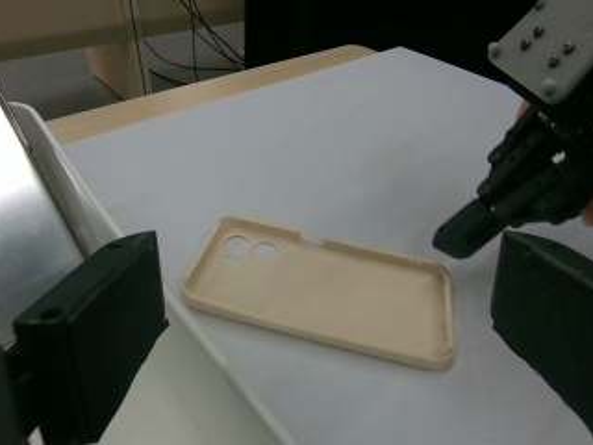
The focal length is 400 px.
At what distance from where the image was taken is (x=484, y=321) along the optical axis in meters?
0.256

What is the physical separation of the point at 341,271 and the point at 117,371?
0.700 feet

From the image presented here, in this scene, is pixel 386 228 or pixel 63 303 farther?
pixel 386 228

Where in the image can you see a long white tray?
(184,397)

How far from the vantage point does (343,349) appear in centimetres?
23.2

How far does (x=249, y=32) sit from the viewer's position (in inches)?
60.40

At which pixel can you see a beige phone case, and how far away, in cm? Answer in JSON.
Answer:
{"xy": [321, 286], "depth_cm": 26.6}

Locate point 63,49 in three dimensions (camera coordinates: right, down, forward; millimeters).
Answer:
(-863, -643, 1482)

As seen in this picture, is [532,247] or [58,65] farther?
[58,65]

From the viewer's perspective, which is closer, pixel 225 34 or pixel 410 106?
pixel 410 106

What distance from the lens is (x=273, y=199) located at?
33.3 centimetres

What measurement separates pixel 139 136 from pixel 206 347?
12.56 inches

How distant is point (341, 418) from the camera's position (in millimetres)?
202

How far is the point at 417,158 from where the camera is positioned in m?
0.404

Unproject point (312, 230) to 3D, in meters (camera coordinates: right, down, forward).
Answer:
(0.012, 0.006, 0.307)

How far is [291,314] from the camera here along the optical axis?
24.6cm

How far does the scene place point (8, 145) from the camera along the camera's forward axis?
22.6 centimetres

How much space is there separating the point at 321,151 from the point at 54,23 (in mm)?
1482

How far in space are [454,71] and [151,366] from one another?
59.2 centimetres
